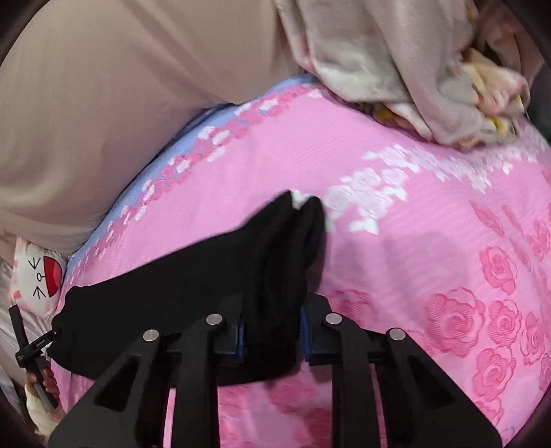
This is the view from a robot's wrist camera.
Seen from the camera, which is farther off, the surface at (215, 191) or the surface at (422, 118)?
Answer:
Depth comparison of the surface at (215, 191) and the surface at (422, 118): the farther is the surface at (215, 191).
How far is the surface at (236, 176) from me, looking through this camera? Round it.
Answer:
The scene depth at the surface at (236, 176) is 25 centimetres.
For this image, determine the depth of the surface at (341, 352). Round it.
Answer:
The scene depth at the surface at (341, 352) is 6 centimetres.
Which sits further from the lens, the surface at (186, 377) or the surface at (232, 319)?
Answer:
Checking the surface at (232, 319) against the surface at (186, 377), the farther from the camera turns out to be the surface at (232, 319).
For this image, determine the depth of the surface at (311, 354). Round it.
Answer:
The camera's distance to the surface at (311, 354) comes out to 7 centimetres.
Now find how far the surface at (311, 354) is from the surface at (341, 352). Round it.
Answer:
The distance from the surface at (341, 352) to the surface at (311, 354) is 1 centimetre.
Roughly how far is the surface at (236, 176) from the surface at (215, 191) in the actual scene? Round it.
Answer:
As the crow flies, the surface at (236, 176) to the surface at (215, 191) is 3 centimetres.
